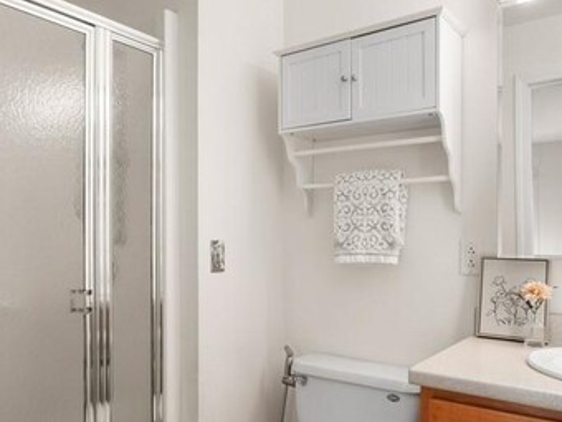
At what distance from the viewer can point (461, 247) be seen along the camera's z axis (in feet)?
5.62

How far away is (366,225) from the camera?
1801 millimetres

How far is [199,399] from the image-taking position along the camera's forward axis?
5.89 feet

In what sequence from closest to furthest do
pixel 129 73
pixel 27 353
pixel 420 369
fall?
pixel 420 369 → pixel 27 353 → pixel 129 73

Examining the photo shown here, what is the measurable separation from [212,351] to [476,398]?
1023 millimetres

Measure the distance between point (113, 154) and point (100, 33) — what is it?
0.40 meters

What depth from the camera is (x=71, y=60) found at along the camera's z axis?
5.48 feet

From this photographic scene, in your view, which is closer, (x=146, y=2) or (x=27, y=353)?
(x=27, y=353)

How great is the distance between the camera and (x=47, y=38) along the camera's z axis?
1.61 metres

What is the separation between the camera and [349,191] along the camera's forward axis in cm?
186

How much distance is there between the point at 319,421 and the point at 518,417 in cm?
85

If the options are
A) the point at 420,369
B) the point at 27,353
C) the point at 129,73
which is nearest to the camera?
the point at 420,369

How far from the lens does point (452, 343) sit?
5.63 ft

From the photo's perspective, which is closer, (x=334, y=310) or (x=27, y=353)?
(x=27, y=353)

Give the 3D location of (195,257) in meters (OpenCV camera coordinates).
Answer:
(-0.31, 0.17, 1.83)

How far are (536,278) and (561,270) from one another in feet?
0.26

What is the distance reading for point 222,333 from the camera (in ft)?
6.23

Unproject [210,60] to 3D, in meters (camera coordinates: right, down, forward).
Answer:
(-0.26, -0.56, 1.92)

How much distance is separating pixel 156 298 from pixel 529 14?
62.8 inches

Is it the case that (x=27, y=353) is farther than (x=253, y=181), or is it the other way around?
(x=253, y=181)

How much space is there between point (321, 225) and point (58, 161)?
101cm

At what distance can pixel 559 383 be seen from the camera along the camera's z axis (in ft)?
3.58

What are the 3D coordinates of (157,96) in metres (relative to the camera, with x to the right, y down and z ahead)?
(-0.46, -0.42, 1.91)
